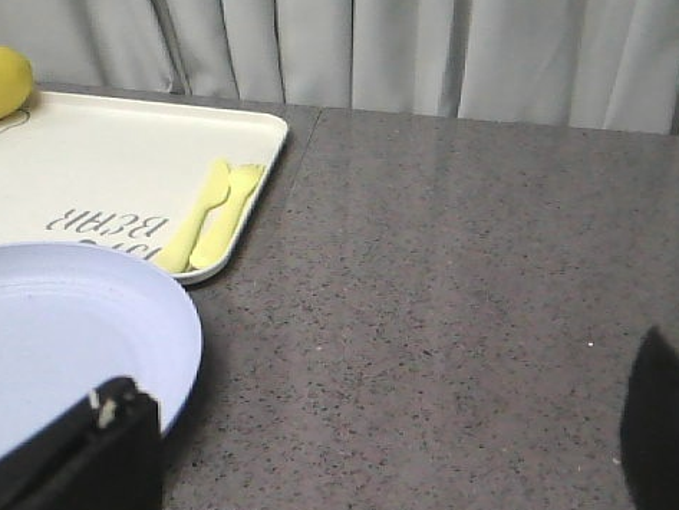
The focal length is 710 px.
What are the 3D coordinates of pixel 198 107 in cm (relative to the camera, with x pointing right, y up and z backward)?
(-13.7, 14.5, -69.4)

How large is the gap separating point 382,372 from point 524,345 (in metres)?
0.096

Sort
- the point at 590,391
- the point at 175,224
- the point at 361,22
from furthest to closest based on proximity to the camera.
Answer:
the point at 361,22 > the point at 175,224 > the point at 590,391

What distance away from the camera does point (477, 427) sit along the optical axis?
0.396 meters

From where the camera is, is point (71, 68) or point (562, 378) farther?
point (71, 68)

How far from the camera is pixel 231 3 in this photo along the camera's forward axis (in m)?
0.690

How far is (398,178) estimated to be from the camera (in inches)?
24.40

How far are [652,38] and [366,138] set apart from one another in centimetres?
28.4

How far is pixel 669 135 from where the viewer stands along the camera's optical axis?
2.318 ft

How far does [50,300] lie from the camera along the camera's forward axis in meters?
0.467

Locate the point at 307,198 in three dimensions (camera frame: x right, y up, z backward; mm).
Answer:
(-26, 47, -589)

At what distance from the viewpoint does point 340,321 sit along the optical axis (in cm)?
46.5

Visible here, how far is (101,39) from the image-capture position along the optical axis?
748 mm

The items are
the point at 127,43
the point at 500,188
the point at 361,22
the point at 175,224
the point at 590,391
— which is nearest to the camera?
the point at 590,391

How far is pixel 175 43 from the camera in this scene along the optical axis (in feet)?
2.383

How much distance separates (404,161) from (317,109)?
0.441ft

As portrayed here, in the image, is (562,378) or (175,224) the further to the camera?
(175,224)

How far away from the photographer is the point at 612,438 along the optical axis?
39.1 centimetres

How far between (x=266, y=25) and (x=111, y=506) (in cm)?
65.4

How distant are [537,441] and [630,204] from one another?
288 mm

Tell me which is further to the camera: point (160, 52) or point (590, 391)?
point (160, 52)

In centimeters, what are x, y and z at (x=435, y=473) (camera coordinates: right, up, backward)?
(5.0, -11.3, -37.0)

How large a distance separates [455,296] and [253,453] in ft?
0.598
